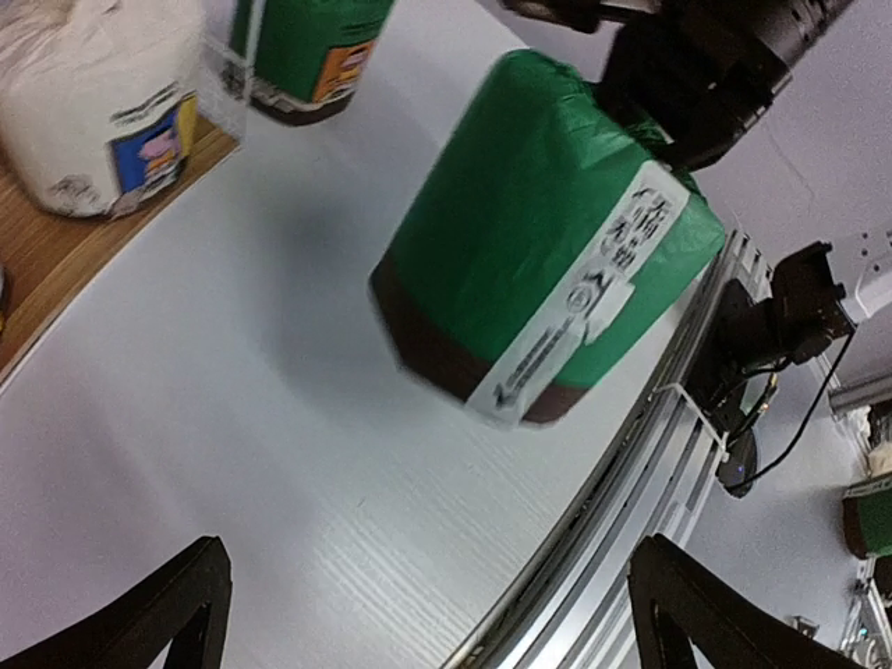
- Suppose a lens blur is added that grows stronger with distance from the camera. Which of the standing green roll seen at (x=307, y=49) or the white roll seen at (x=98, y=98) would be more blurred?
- the standing green roll
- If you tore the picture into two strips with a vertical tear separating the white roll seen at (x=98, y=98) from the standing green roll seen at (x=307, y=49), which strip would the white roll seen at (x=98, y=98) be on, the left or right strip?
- left
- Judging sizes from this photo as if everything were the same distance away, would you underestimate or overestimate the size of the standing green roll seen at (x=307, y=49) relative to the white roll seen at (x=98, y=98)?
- underestimate
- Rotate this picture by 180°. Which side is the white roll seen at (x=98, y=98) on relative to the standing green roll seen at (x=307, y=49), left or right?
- right
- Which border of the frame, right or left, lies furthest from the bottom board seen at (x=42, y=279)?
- right
